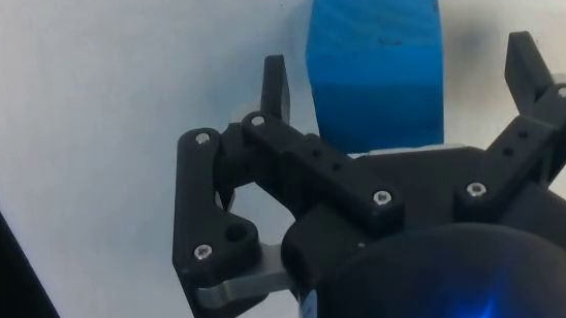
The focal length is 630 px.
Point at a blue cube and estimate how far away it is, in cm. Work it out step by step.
Position in the image: (379, 59)
Edges: (308, 73), (442, 60)
Size in pixels = sqrt((442 - 308)**2 + (73 - 60)**2) = 135 px
Physical size ~ 4.8 cm
Distance from the camera = focal length * physical size / size in pixels = 630 * 4.8 / 135 = 22.4 cm
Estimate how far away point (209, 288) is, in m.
0.146
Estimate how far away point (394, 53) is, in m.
0.218
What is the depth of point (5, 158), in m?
0.338
